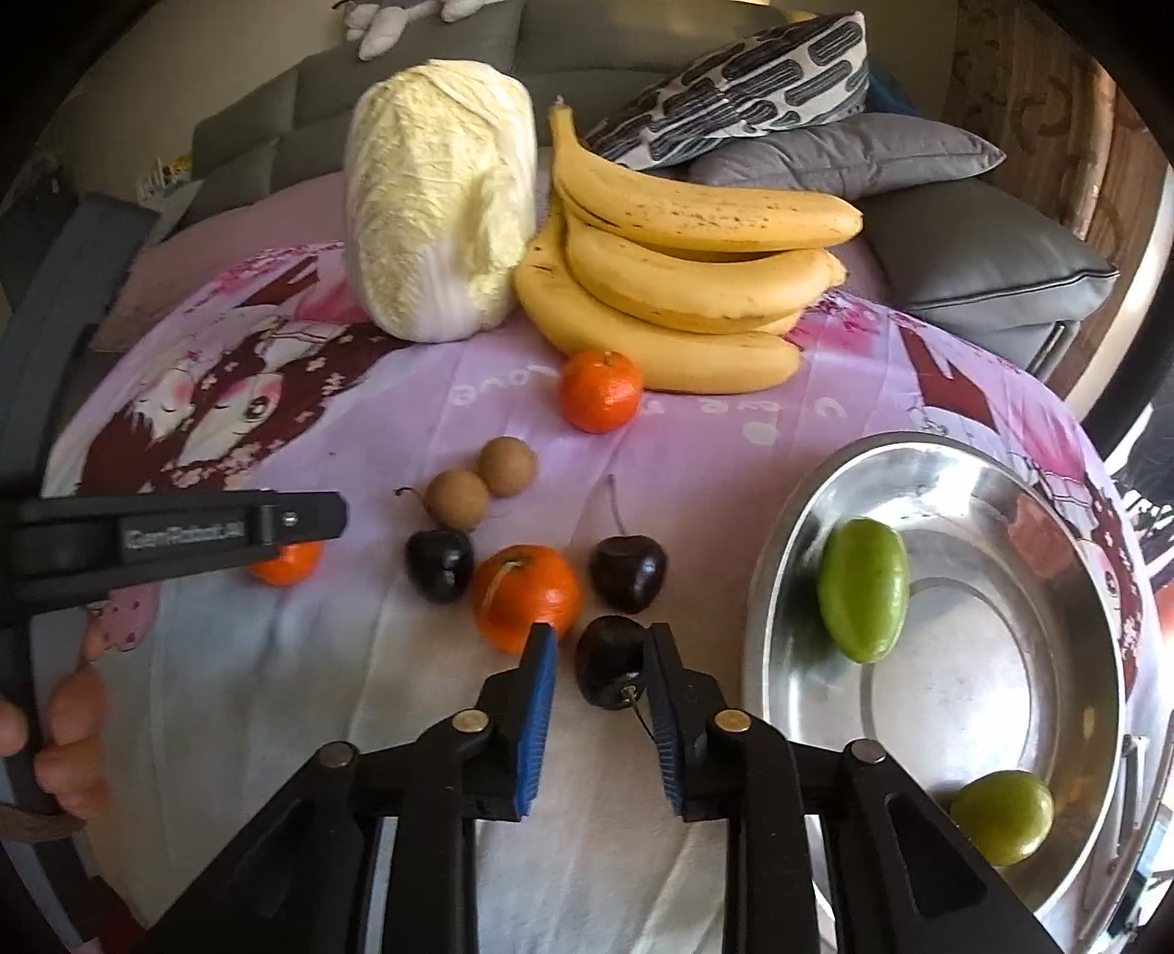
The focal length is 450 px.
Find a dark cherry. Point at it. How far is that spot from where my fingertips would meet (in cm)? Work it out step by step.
Where the fingertips would meet: pixel (599, 642), depth ≈ 12.9 cm
Dark cherry: pixel (438, 558), depth ≈ 15.5 cm
Forward = object depth - fingertip depth = 15.5 - 12.9 = 2.6 cm
Right of the fingertips ≈ -5.7 cm
Down from the fingertips ≈ -2.2 cm
Total distance = sqrt(forward^2 + right^2 + down^2) = sqrt(2.6^2 + (-5.7)^2 + (-2.2)^2) = 6.6 cm
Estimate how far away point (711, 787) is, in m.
0.066
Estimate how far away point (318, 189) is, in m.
0.668
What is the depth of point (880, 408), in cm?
23.3
